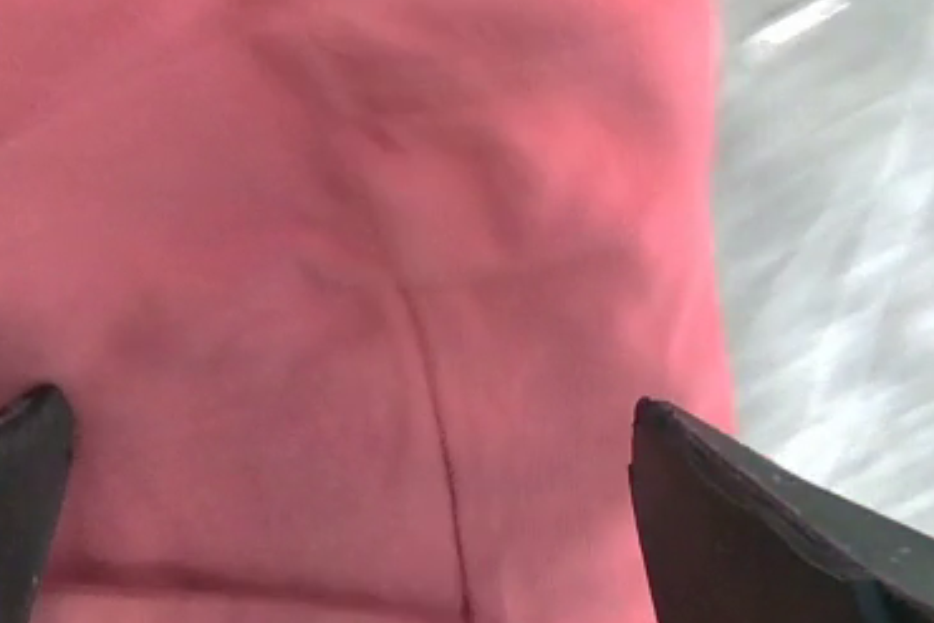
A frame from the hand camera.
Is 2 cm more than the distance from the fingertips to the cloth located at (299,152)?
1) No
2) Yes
1
